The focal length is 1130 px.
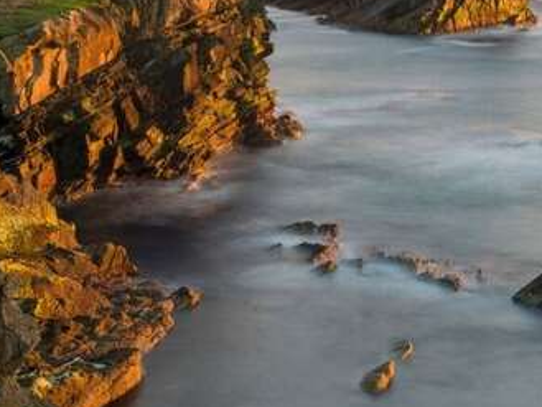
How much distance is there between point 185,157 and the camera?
59.2 metres

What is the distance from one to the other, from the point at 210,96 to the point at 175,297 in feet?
78.2

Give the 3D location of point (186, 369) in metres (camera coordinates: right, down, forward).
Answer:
(-2.47, 4.89, 33.73)

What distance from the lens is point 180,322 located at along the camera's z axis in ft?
124

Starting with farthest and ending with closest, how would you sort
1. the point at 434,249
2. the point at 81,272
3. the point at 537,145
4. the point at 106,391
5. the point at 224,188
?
the point at 537,145 > the point at 224,188 > the point at 434,249 > the point at 81,272 > the point at 106,391

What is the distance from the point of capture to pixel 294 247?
4601cm

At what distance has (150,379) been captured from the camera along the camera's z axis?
108 feet

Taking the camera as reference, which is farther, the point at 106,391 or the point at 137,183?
the point at 137,183

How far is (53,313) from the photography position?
114 ft

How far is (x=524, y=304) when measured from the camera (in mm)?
39002

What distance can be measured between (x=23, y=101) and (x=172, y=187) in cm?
1059

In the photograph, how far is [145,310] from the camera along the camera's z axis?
37188 mm

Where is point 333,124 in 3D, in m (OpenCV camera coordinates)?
(4.20, -5.31, 75.60)

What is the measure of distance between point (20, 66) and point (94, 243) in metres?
8.25

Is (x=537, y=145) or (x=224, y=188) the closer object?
(x=224, y=188)

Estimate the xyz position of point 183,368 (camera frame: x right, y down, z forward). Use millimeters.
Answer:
(-2575, 4860, 33862)

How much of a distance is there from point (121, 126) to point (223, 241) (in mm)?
11600

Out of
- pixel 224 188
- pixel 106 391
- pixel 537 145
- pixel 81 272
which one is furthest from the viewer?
pixel 537 145

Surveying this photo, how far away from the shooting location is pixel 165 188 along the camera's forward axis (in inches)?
2204

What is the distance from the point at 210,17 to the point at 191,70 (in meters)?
4.99

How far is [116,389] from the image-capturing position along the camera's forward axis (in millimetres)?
31600

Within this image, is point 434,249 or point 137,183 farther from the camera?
point 137,183

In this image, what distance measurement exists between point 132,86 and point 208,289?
729 inches
